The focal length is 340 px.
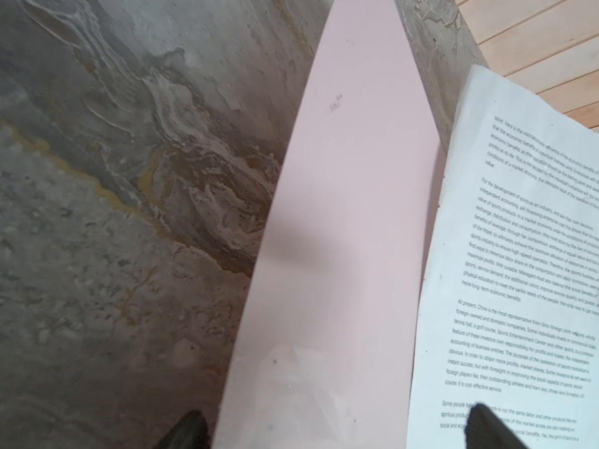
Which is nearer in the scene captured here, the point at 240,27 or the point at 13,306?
the point at 13,306

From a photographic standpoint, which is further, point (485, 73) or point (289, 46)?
point (485, 73)

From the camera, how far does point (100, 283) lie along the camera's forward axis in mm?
122

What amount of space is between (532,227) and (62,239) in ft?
0.914

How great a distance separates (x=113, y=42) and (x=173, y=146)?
0.038 meters

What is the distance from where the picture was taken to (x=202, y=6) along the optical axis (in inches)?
6.24

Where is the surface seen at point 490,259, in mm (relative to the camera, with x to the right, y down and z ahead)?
(133, 23, 222)

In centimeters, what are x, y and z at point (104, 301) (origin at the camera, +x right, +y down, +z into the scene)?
(-6.4, 2.4, 12.2)

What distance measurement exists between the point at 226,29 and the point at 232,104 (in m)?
0.033

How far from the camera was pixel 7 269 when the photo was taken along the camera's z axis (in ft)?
0.353

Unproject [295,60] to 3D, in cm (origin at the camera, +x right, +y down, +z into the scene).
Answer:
(-0.1, -8.6, 19.4)

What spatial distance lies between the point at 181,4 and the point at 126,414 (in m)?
0.151

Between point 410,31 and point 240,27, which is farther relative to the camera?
point 410,31

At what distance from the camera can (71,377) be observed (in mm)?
114

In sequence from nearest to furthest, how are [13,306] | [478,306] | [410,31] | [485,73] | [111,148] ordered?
[13,306] → [111,148] → [478,306] → [485,73] → [410,31]

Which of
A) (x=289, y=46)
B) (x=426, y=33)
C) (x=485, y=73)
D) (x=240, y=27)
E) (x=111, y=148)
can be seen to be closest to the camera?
(x=111, y=148)

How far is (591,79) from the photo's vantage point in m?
0.470

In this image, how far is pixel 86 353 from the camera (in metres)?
0.117

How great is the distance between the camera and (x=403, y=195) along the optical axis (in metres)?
0.183

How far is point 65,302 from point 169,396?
0.048 metres

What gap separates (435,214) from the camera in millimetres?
207

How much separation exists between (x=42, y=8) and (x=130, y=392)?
0.121m

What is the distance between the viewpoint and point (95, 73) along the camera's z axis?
12.8 centimetres
